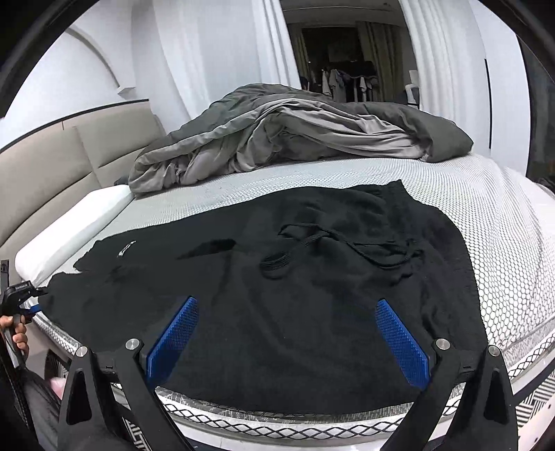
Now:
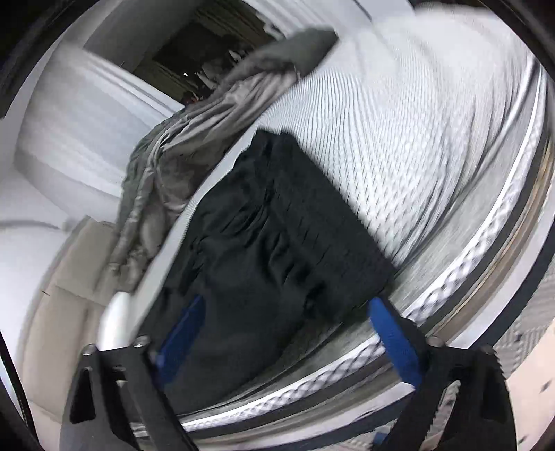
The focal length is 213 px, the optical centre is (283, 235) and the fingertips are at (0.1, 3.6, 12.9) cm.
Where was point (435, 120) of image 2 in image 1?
[530, 288]
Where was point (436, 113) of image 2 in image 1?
[533, 284]
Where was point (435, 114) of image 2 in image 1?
[532, 285]
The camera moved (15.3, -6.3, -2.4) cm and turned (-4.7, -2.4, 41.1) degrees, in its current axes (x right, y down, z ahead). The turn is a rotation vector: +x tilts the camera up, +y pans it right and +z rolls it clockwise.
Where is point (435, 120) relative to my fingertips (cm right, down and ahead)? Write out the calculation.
Same point in image 1: (530, 288)
Lens distortion: too large to triangulate
Estimated depth ≈ 13.5 cm
Right of the camera ≈ 13.8 cm
Down from the camera ≈ -10.3 cm
From the fingertips = (right, down, depth) − fingertips = (13.8, -10.3, 13.5) − (0.1, 3.6, 12.9) = (13.7, -13.9, 0.6) cm
Between the fingers? no
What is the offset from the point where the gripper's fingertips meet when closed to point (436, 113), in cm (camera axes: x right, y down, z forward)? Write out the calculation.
Same point in image 1: (533, 284)
Lens distortion: too large to triangulate
Estimated depth ≈ 13.4 cm
Right of the camera ≈ 14.2 cm
Down from the camera ≈ -11.3 cm
From the fingertips = (right, down, depth) − fingertips = (14.2, -11.3, 13.4) − (0.1, 3.6, 12.9) = (14.1, -14.9, 0.5) cm
Between the fingers? no
